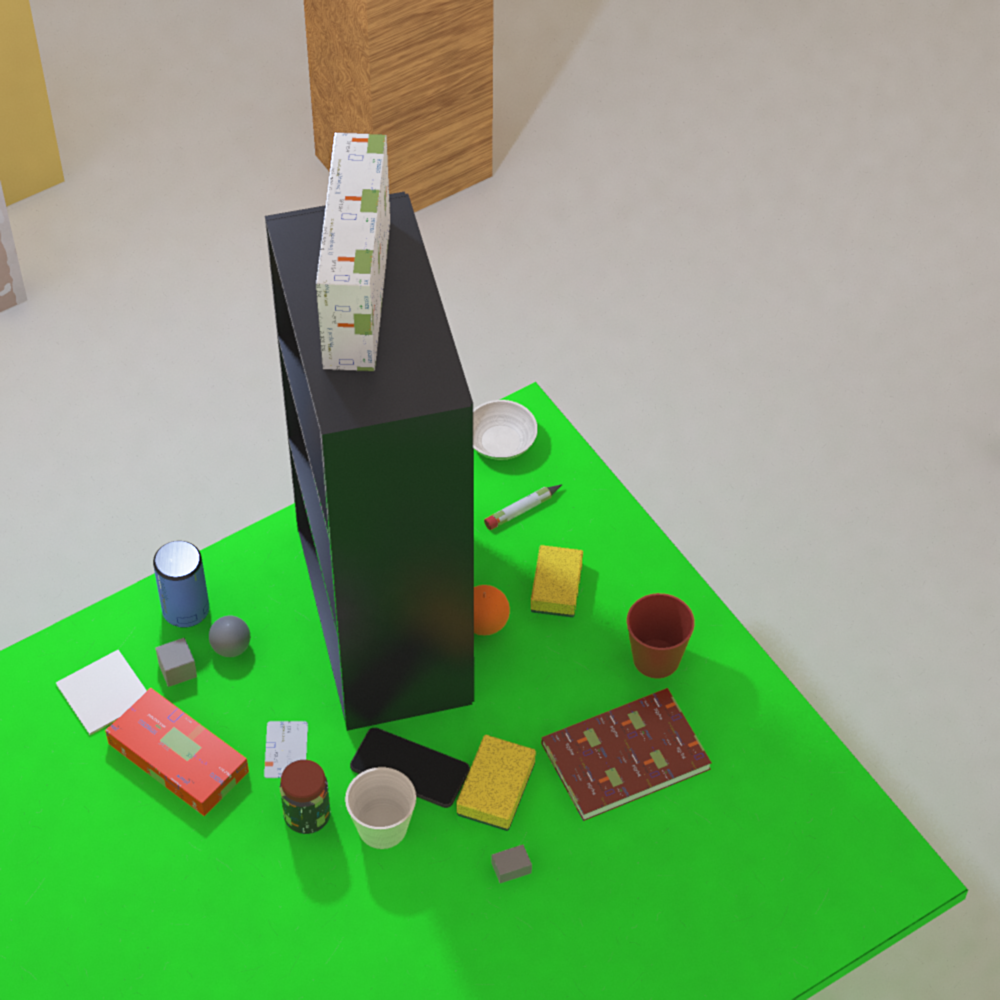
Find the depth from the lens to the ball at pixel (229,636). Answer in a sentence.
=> The camera is separated from the ball at pixel (229,636) by 3.25 metres.
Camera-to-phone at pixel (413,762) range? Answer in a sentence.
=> The phone at pixel (413,762) is at a depth of 3.18 metres.
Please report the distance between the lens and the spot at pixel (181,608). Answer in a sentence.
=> The picture puts the spot at pixel (181,608) at a depth of 3.27 metres.
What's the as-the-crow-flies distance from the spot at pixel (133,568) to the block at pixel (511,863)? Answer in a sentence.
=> Taking depth into account, the spot at pixel (133,568) and the block at pixel (511,863) are 1.30 metres apart.
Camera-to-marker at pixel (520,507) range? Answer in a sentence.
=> The estimated depth of the marker at pixel (520,507) from the camera is 3.42 metres.
